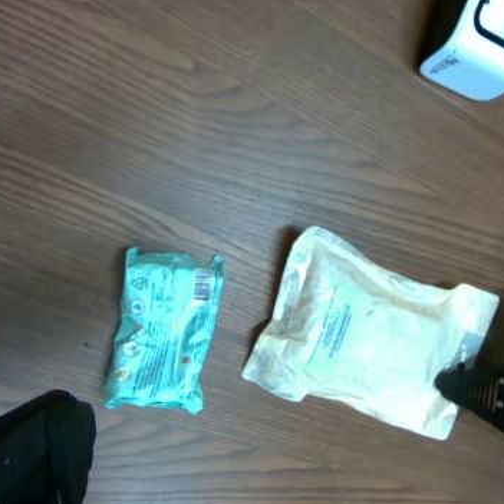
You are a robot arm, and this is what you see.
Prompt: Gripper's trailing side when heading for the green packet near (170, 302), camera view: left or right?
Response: right

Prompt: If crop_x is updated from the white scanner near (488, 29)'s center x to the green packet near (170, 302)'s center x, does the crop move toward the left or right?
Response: left

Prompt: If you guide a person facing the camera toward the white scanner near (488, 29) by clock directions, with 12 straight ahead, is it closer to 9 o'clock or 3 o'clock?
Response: 9 o'clock

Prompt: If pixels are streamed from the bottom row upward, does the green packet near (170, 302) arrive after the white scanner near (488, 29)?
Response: no

